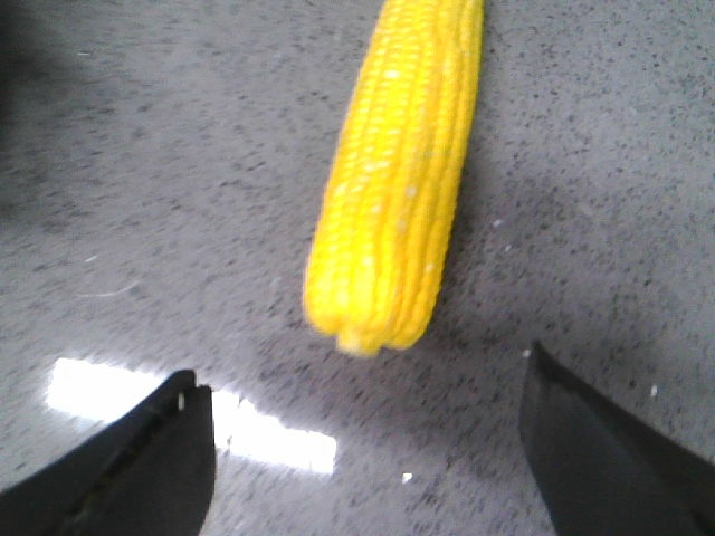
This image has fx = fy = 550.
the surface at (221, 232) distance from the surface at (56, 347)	8.4 centimeters
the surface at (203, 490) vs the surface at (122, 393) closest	the surface at (203, 490)
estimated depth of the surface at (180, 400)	9.8 centimeters
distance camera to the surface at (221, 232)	24.0 centimeters
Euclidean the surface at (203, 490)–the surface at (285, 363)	12.2 centimeters
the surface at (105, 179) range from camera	24.4 centimeters
